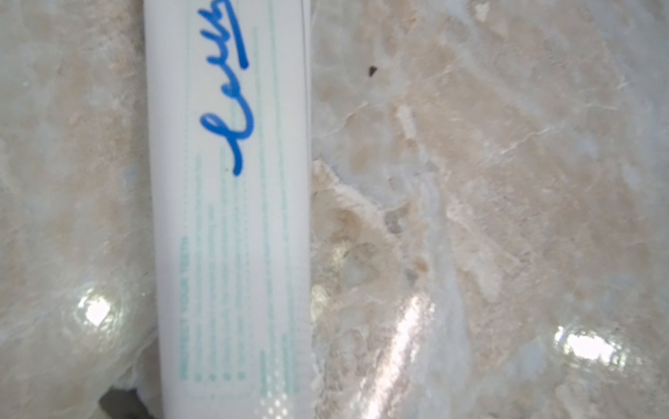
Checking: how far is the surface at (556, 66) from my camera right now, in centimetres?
roughly 17.0 centimetres
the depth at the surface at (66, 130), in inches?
roughly 3.9 inches
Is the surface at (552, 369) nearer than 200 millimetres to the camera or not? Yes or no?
yes
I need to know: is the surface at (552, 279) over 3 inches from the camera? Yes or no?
yes
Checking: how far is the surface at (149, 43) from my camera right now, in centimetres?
roughly 10.7 centimetres
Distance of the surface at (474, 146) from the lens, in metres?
roughly 0.148 metres
